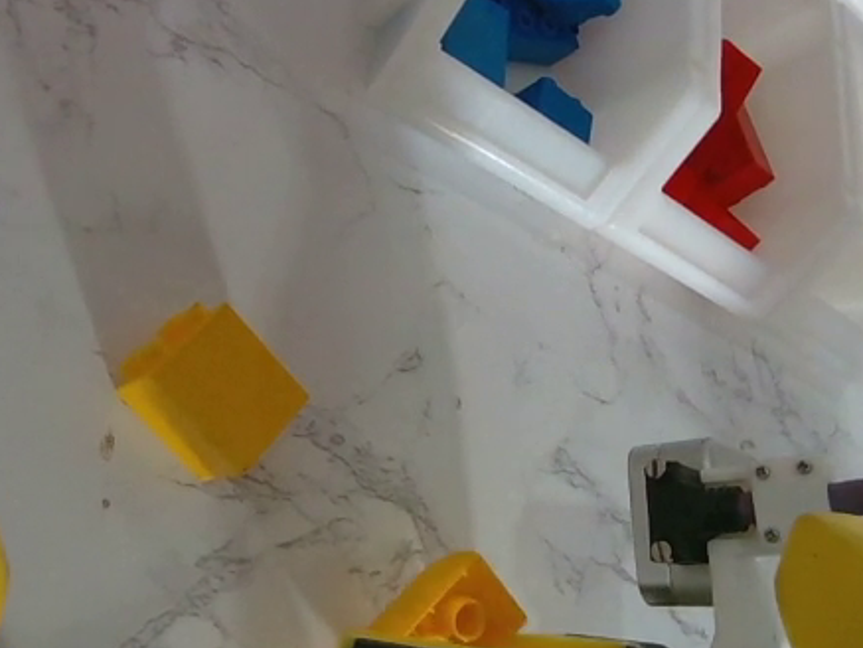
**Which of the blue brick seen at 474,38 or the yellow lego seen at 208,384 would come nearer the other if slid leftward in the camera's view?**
the blue brick

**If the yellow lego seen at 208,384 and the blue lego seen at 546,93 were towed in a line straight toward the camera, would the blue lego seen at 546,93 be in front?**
no

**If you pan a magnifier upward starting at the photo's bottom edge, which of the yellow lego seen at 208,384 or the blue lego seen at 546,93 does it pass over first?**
the yellow lego

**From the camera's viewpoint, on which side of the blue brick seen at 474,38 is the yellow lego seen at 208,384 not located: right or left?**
right

